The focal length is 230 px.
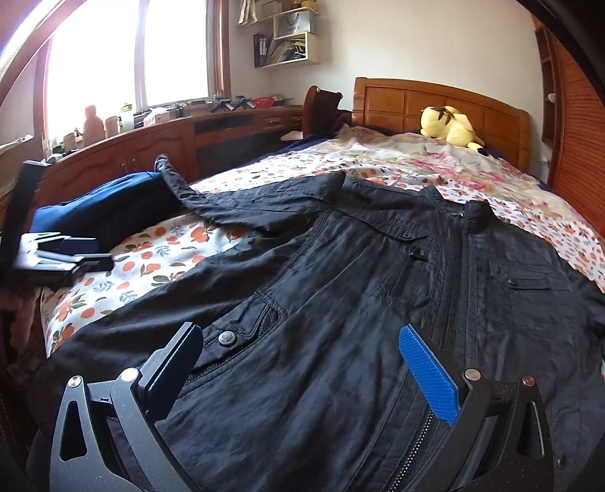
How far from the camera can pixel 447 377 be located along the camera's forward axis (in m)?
0.06

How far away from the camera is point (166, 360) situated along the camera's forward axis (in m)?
0.06

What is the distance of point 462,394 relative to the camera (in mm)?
48

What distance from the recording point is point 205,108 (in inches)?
44.77

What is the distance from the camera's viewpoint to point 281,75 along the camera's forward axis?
62.92 inches

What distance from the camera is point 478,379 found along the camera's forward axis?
0.165 ft

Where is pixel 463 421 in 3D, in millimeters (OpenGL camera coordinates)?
(40, -41, -36)

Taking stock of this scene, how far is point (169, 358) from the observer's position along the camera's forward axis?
6.6 centimetres

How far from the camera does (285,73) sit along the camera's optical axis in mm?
1571
